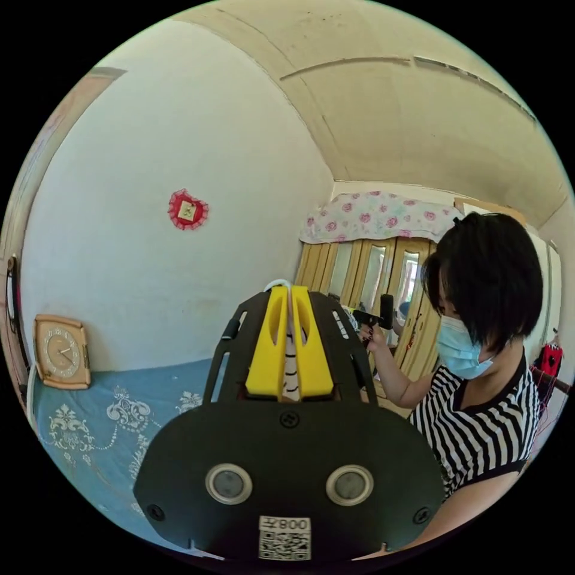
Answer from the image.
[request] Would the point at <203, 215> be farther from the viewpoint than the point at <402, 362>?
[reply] no
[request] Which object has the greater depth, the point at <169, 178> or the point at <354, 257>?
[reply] Between the point at <169, 178> and the point at <354, 257>, the more distant from the lens is the point at <354, 257>.
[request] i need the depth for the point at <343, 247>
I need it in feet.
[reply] The depth of the point at <343, 247> is 7.1 ft.
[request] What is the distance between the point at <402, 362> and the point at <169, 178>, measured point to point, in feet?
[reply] Measured in 3D, the distance from the point at <402, 362> to the point at <169, 178> is 9.3 ft.
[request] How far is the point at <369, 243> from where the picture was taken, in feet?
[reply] The distance from the camera to the point at <369, 243> comes out to 6.5 ft.
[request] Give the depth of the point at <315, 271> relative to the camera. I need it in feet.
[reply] Along the camera's viewing axis, the point at <315, 271> is 7.5 ft out.
